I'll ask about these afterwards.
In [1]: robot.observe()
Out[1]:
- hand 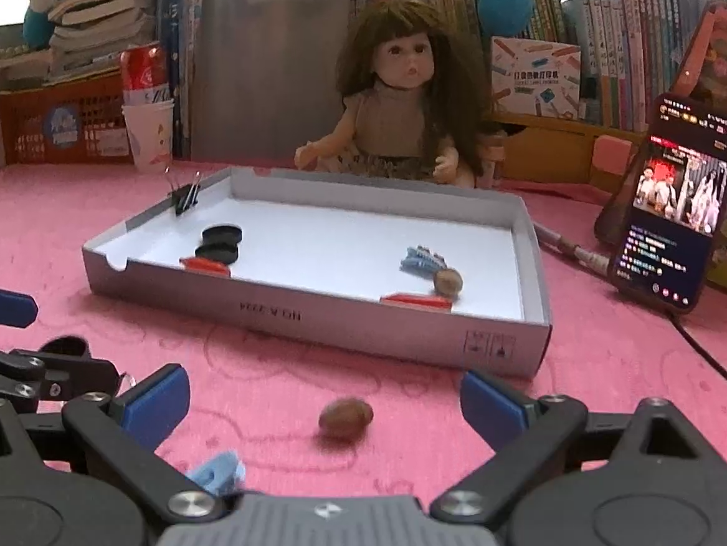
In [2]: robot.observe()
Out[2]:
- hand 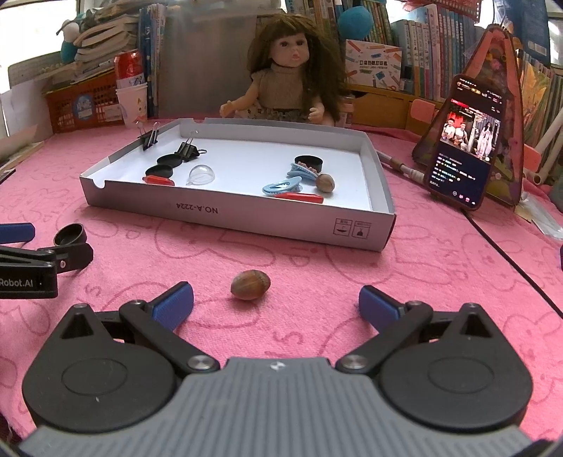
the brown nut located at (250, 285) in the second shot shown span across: 2.4 centimeters
